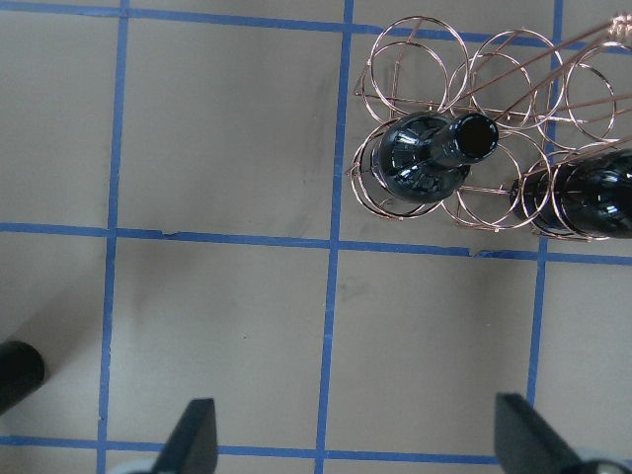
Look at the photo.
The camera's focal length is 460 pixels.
How far does the hand need to go straight ahead to be even with the bottle seen at (425, 153)? (Unit: centimeters) Tell me briefly. The bottle seen at (425, 153) is 17.1 cm ahead.
Need the left-right offset of the bottle seen at (425, 153) wrt the fingertips. (Unit: centimeters) Tell me briefly. 6.2 cm right or so.
From the camera's perspective on the wrist, up or down to point at the bottle seen at (425, 153)? Tell me briefly. Head up to aim at the bottle seen at (425, 153).
